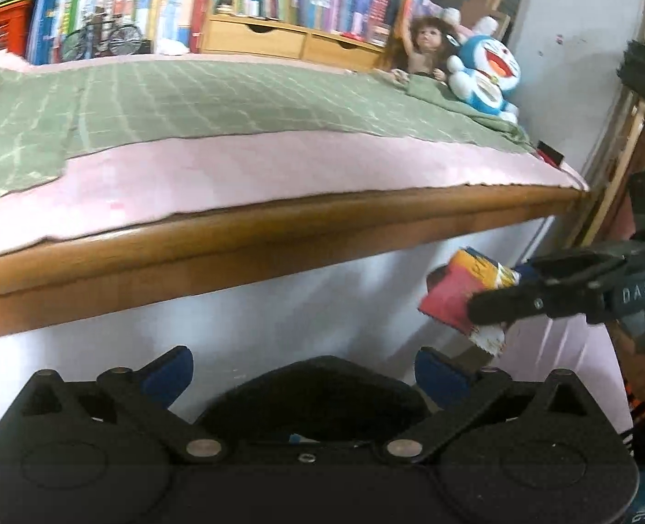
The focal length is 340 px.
Looking at this photo, would you say the spot at (410, 438) is nearer to the camera than the spot at (261, 96)?
=> Yes
Find the depth of the spot at (420, 195).
=> 9.3in
Farther one, the spot at (529, 389) or the spot at (344, 168)?
=> The spot at (344, 168)
How far away from the viewer does the spot at (595, 300) sit?
=> 5.1in
How far apart, point to point, are the spot at (410, 438) and the spot at (344, 168)?
=> 7.3in
How far from the camera would you say the spot at (438, 465) is?
=> 2.1in
From the spot at (420, 195), how far is the spot at (529, 389)?
=> 7.0in
